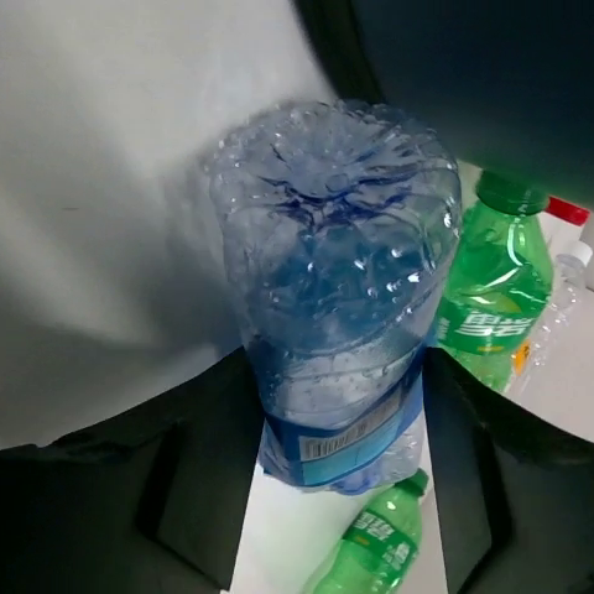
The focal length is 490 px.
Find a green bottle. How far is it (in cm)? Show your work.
Pixel: (369, 562)
Edges: (353, 524), (409, 565)
Apparent span = √((409 - 353)² + (565 - 524)²) = 69 px
Physical span ≈ 5.7 cm
Distance = focal length · physical span / apparent span = 490 · 5.7 / 69 = 40.5 cm
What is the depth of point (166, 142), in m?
0.102
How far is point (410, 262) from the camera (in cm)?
10.3
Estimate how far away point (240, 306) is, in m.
0.109
